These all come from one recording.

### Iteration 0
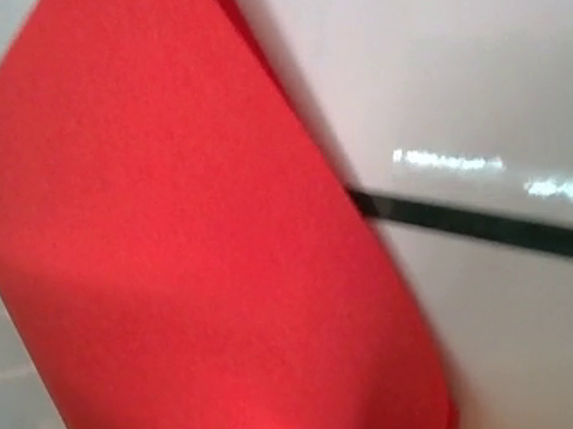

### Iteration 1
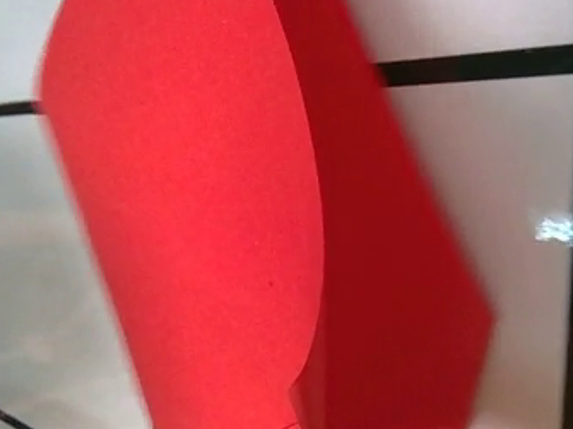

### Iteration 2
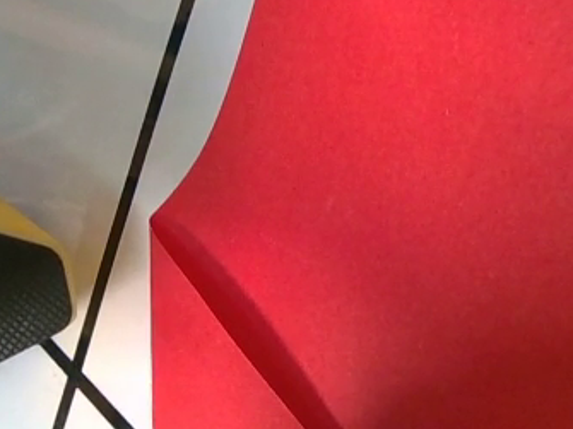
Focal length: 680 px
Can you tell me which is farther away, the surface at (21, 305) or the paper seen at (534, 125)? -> The surface at (21, 305) sits farther back.
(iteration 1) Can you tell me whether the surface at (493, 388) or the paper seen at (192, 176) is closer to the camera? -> That's the surface at (493, 388).
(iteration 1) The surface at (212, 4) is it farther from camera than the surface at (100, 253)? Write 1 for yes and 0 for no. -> 0
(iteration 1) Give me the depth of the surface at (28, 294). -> Somewhere near 8.0 in.
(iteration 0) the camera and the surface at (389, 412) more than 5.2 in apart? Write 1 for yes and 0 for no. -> 0
